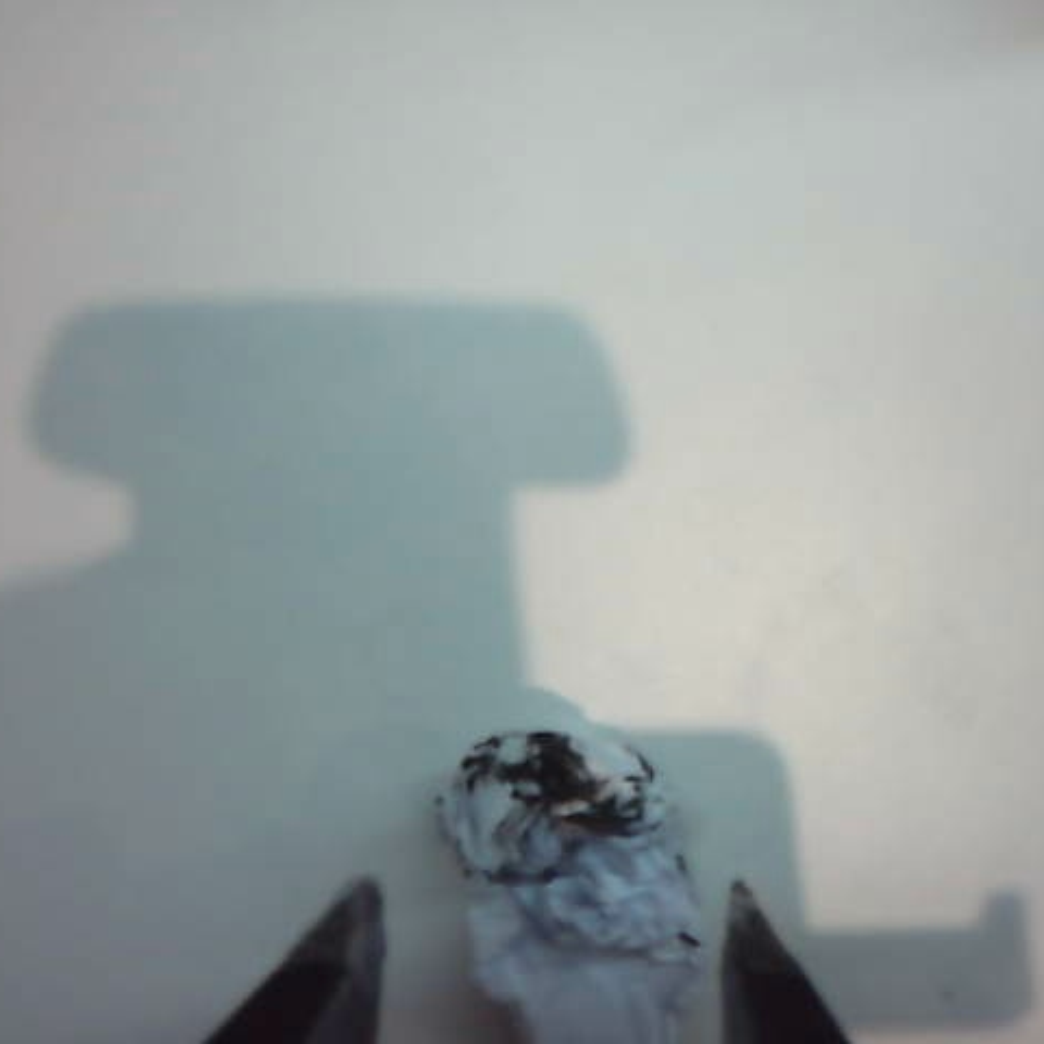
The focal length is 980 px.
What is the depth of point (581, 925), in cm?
12.7
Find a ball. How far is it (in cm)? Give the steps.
Position in the image: (568, 838)
Edge pixels: (466, 915), (686, 864)
Span in the image = √((686 − 466)² + (915 − 864)²) = 226 px
Physical span ≈ 3.1 cm
Depth = focal length × physical span / span in the image = 980 × 3.1 / 226 = 13.4 cm
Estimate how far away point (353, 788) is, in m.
0.146
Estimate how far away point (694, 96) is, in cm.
15.2
